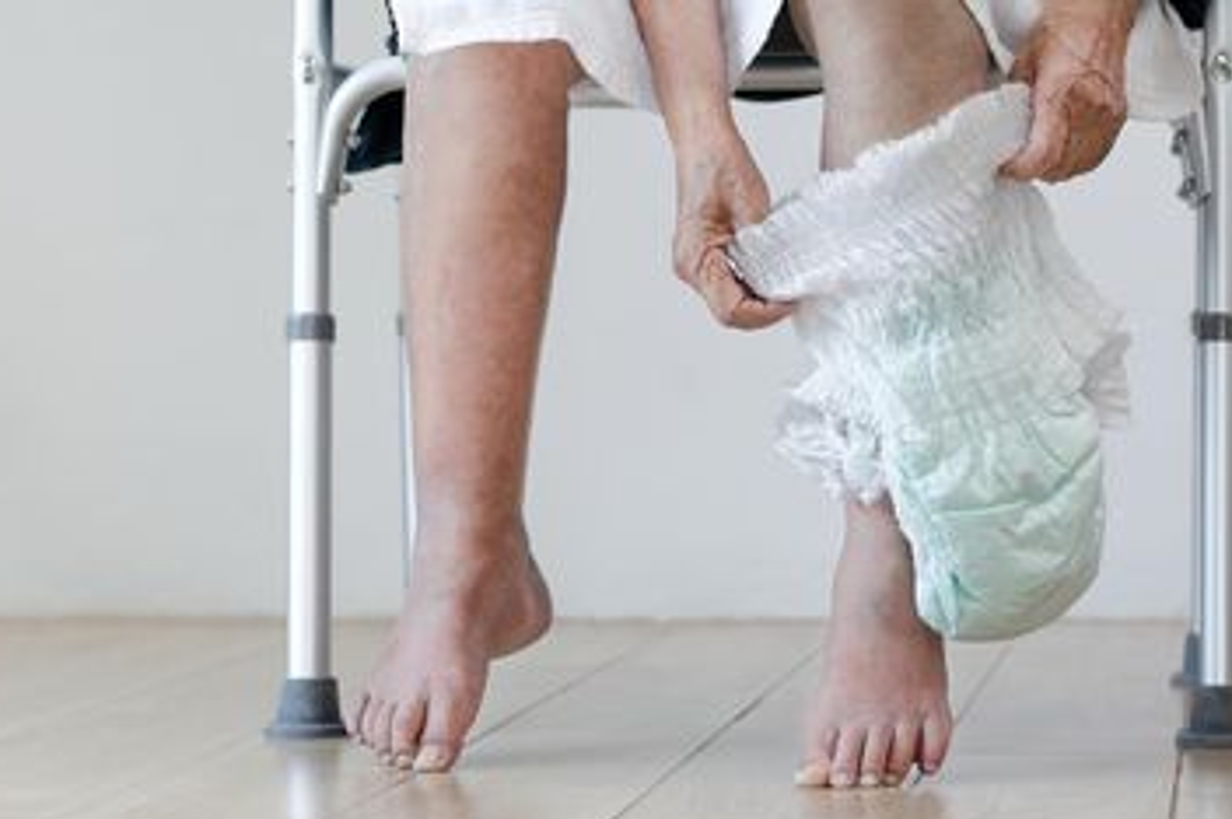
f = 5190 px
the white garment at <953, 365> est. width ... 0.21 m
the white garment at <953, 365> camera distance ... 3.16 m
